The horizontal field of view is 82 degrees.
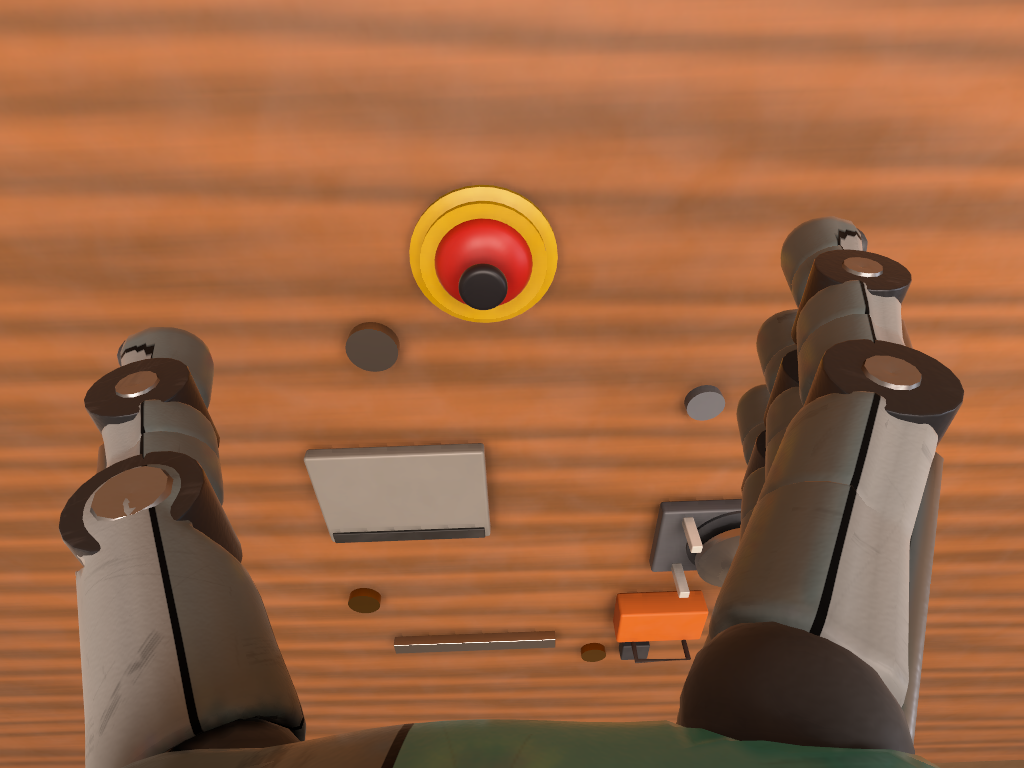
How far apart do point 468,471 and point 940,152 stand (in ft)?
1.373

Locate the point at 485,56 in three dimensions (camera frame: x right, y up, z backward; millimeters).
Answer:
(-15, 189, -339)

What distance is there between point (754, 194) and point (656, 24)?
127mm

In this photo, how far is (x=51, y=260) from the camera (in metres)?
0.411

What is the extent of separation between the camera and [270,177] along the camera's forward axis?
379 millimetres

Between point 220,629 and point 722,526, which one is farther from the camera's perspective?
point 722,526

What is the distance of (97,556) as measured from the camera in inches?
2.87

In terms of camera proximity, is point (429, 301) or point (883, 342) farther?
point (429, 301)

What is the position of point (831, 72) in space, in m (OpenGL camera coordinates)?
(0.189, 0.184, -0.349)

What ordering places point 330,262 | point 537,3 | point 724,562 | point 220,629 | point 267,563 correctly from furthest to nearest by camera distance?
point 267,563, point 724,562, point 330,262, point 537,3, point 220,629

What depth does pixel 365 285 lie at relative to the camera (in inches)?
16.89

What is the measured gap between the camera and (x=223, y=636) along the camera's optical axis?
0.065 meters

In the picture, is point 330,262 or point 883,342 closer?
point 883,342

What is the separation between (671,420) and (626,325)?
113mm

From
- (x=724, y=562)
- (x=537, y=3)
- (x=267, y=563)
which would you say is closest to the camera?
(x=537, y=3)

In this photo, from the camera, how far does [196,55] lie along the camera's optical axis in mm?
335

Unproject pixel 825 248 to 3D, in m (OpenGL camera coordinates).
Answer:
(0.052, 0.022, -0.097)

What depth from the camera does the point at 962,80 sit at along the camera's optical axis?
1.160 ft

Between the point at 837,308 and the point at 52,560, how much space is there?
782 millimetres

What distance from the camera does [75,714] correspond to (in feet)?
2.775

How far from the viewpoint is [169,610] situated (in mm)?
66

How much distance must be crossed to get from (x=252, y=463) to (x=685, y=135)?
448 mm

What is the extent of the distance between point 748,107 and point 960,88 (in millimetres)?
127
